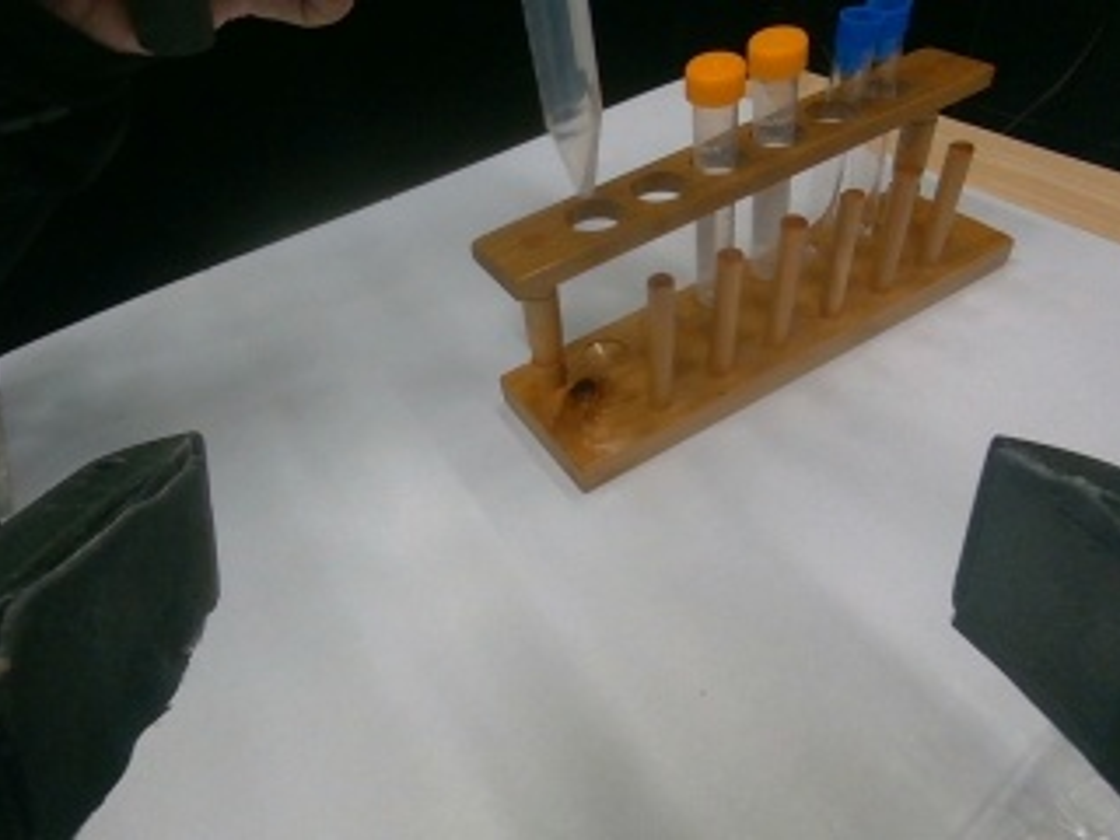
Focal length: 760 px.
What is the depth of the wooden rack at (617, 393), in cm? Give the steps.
Real size ≈ 20.8 cm
Edge pixels: (504, 375), (964, 179)
Apparent size = √((964 - 504)² + (375 - 179)²) = 500 px
Depth = focal length · real size / apparent size = 760 · 20.8 / 500 = 31.6 cm
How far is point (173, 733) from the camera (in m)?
0.253
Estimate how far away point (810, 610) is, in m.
0.251
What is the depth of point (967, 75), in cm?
32.4
